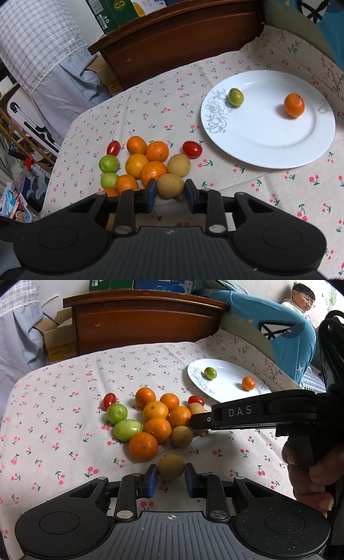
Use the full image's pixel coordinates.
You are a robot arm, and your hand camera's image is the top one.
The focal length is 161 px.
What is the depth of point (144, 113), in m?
0.304
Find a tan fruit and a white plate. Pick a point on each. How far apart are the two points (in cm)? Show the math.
Tan fruit: at (171, 186), depth ≈ 14.1 cm
White plate: at (268, 151), depth ≈ 15.3 cm
Difference across the image ≈ 11.1 cm
Depth difference = 15.3 - 14.1 = 1.2 cm
Total distance = sqrt(difference across the image^2 + depth difference^2) = sqrt(11.1^2 + 1.2^2) = 11.2 cm
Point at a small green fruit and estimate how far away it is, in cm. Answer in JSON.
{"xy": [235, 97], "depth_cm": 20.8}
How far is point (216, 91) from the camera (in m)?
0.247
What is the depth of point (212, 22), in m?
0.293
